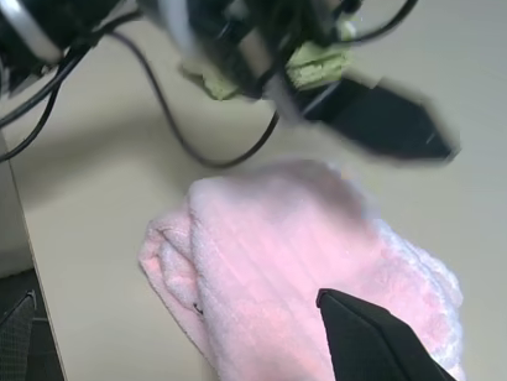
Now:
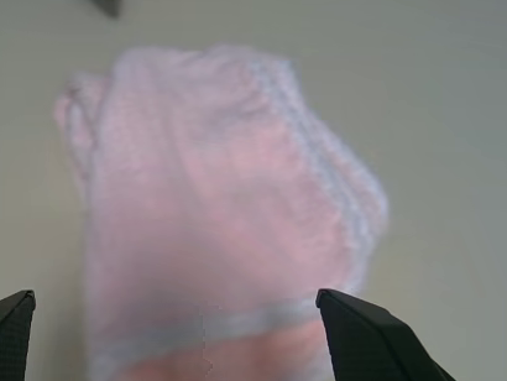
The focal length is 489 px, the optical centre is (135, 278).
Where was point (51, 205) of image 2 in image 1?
[168, 339]
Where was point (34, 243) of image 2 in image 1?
[164, 374]
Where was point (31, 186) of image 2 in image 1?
[146, 326]
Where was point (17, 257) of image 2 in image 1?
out of view
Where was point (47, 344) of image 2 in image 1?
out of view
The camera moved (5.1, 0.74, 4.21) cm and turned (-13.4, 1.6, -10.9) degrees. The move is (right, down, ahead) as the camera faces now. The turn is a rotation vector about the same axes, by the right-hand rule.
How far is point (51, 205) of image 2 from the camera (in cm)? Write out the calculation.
Match in image 1: (168, 339)
Lens distortion: small
Corrected for the turn = (168, 339) rotated by (13.4, -1.6, 10.9) degrees = (153, 229)
Shift in x = 153 - 51 = 102 px
Pixels from centre = 153 - 135 = 18 px
Depth = (focal length · move right - pixels from centre · move ahead) / shift = (489 · 5.1 - 18 · 4.21) / 102 = (2493.9 - 75.78) / 102 = 2418.12 / 102 = 23.7 cm
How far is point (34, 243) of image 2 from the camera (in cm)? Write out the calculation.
Match in image 1: (164, 374)
Lens distortion: small
Corrected for the turn = (164, 374) rotated by (13.4, -1.6, 10.9) degrees = (142, 261)
Shift in x = 142 - 34 = 108 px
Pixels from centre = 142 - 135 = 7 px
Depth = (focal length · move right - pixels from centre · move ahead) / shift = (489 · 5.1 - 7 · 4.21) / 108 = (2493.9 - 29.47) / 108 = 2464.43 / 108 = 22.8 cm
